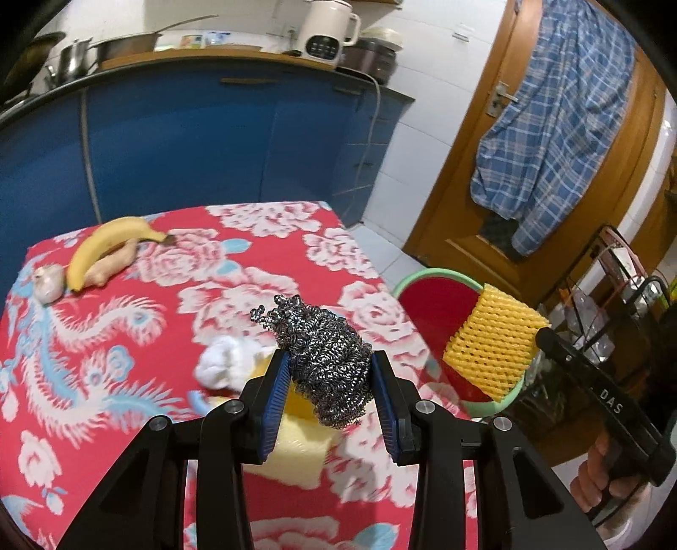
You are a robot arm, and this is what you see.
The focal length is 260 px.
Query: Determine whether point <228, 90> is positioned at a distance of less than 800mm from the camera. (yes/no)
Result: Yes
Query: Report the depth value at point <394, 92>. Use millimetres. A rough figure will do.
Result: 830
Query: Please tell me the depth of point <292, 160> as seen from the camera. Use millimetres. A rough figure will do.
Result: 738
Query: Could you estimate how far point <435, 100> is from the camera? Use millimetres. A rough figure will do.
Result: 900
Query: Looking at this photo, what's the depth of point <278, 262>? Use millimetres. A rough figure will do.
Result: 319
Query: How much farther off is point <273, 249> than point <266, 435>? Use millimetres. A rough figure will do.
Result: 263
